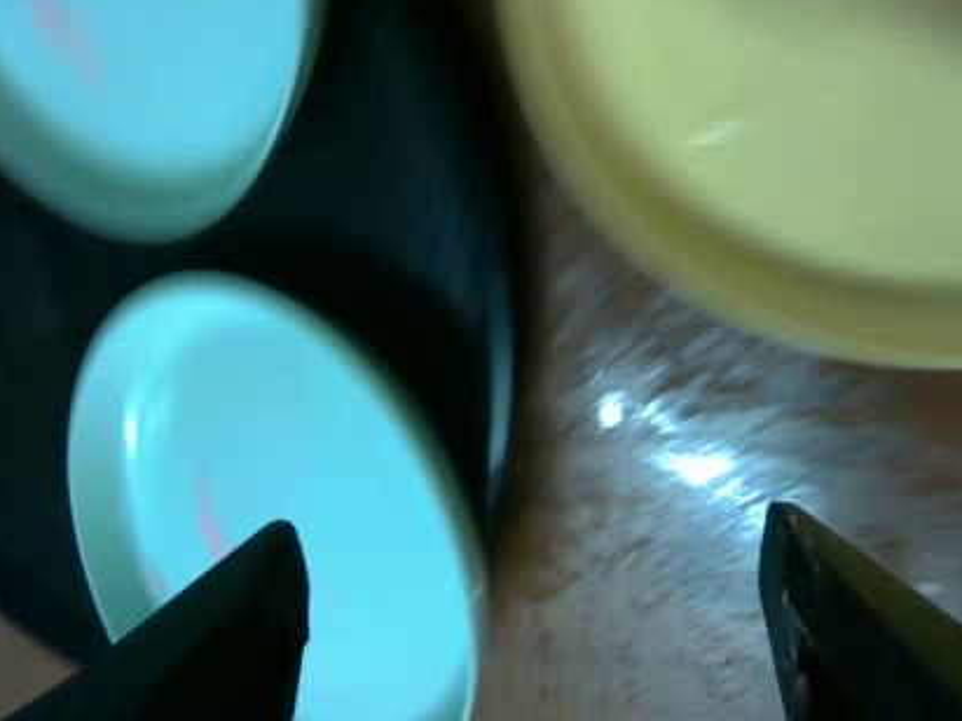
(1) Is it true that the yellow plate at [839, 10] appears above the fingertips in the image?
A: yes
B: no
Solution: A: yes
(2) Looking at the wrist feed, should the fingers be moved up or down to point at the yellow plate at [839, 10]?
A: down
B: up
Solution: B: up
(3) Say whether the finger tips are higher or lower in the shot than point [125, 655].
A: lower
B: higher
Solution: B: higher
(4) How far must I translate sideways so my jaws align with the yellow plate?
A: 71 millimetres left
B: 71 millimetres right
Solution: B: 71 millimetres right
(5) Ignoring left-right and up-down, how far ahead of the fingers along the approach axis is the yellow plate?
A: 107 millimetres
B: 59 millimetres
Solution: A: 107 millimetres
